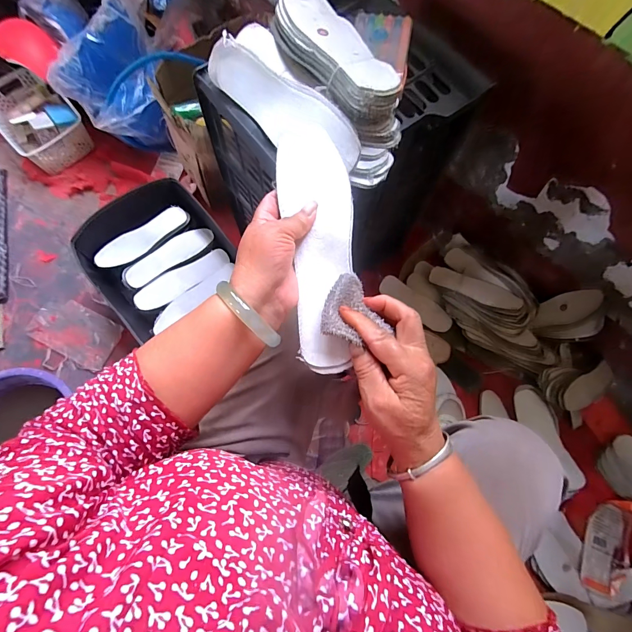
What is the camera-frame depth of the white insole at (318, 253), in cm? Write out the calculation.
Edge pixels: (304, 124), (334, 375)
Actual span across the view ≈ 23.6 cm
Span in the image = sqrt((334 - 304)^2 + (375 - 124)^2) = 253 px
Focal length ≈ 340 px
Depth = focal length * actual span / span in the image = 340 * 23.6 / 253 = 31.7 cm
